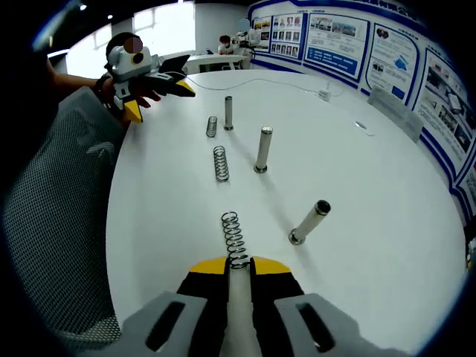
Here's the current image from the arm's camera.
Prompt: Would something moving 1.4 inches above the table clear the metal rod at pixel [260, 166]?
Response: No

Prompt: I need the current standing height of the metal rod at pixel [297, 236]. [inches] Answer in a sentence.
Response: In this pose, the height of the metal rod at pixel [297, 236] is 2.3 inches.

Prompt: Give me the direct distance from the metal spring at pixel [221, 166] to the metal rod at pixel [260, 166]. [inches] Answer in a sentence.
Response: Between the metal spring at pixel [221, 166] and the metal rod at pixel [260, 166], the distance is 2.0 inches.

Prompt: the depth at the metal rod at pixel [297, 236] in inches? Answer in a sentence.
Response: Seen from the camera, the metal rod at pixel [297, 236] lies at a depth of 5.2 inches.

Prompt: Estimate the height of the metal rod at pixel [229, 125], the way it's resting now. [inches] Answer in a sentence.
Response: In this pose, the height of the metal rod at pixel [229, 125] is 2.2 inches.

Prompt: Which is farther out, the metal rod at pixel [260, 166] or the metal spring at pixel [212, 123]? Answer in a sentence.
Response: Of the pair the metal rod at pixel [260, 166] and the metal spring at pixel [212, 123], the one farther out is the metal spring.

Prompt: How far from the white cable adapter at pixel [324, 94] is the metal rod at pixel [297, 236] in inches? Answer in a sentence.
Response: The metal rod at pixel [297, 236] and the white cable adapter at pixel [324, 94] are 19.6 inches apart.

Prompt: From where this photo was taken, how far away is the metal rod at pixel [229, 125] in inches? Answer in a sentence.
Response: The distance from the camera to the metal rod at pixel [229, 125] is 9.9 inches.

